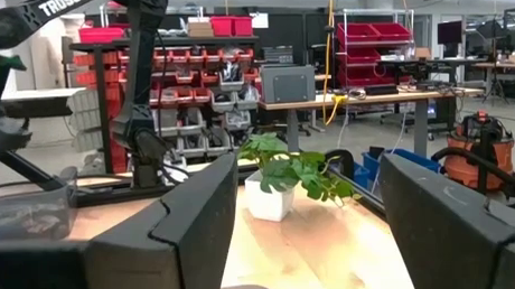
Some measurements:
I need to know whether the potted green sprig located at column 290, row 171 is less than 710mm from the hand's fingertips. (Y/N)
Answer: Y
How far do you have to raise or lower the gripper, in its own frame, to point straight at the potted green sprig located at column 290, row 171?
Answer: 219mm down
